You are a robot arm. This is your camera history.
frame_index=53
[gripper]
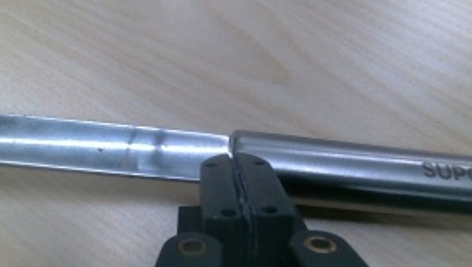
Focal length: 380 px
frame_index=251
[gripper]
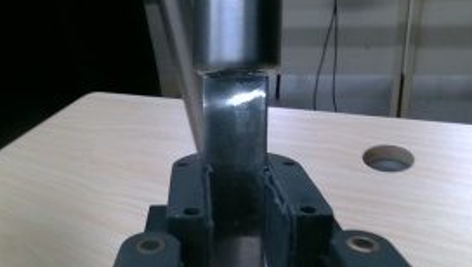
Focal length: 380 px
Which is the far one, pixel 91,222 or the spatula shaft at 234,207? pixel 91,222
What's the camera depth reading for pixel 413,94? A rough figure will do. approximately 1663 mm
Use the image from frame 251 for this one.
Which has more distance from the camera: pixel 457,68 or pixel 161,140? pixel 457,68
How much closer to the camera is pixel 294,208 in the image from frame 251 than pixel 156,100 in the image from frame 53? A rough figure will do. 57 mm
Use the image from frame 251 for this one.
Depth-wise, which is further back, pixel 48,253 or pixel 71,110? pixel 71,110
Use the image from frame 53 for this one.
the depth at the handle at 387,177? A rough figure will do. approximately 120 mm
